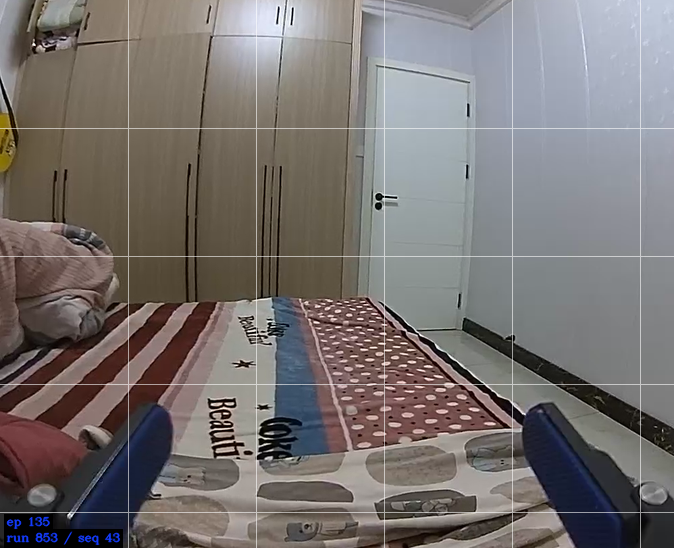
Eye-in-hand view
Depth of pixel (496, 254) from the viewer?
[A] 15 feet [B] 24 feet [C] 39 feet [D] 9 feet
D
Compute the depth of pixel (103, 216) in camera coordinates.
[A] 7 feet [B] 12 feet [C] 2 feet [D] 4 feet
A
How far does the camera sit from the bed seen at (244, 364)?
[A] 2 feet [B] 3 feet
B
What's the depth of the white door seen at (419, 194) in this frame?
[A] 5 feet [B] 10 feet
B
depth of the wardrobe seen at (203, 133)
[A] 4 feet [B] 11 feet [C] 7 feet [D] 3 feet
C
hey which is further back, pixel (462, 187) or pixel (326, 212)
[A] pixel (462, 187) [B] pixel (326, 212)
A
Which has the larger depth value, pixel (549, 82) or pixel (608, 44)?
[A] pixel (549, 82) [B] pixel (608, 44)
A
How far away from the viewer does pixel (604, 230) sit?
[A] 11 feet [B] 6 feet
B
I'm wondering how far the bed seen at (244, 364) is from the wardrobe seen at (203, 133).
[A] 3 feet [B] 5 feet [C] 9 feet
B
